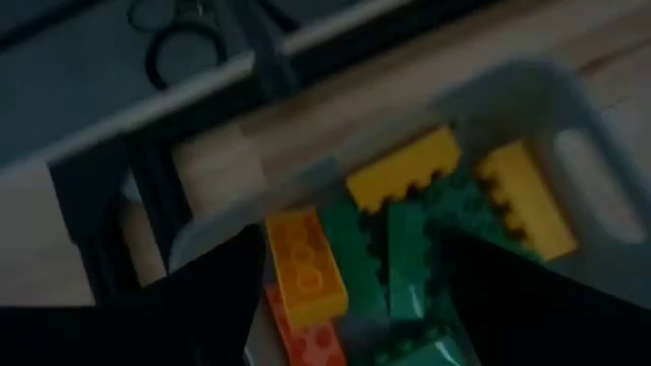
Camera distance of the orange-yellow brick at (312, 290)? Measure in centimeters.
17.2 cm
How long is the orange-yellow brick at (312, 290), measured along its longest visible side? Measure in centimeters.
6.3 cm
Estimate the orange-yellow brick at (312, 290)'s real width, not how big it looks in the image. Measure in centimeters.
3.2 cm
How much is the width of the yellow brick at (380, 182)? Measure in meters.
0.020 m
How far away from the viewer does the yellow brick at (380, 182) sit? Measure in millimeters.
185 mm
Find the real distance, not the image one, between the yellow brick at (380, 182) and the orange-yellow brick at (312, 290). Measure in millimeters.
69 mm
